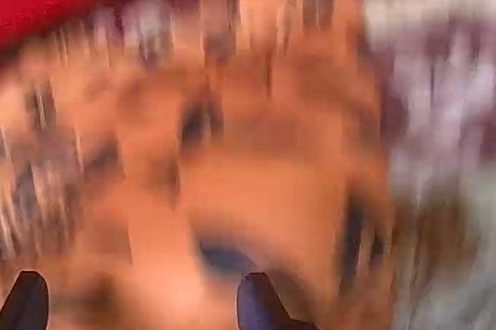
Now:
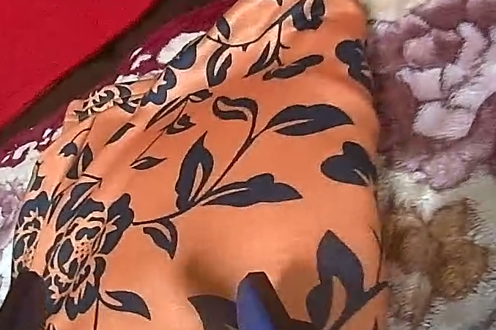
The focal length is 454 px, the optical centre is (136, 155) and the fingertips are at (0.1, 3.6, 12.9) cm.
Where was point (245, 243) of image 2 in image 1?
[240, 229]
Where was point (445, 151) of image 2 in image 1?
[435, 151]
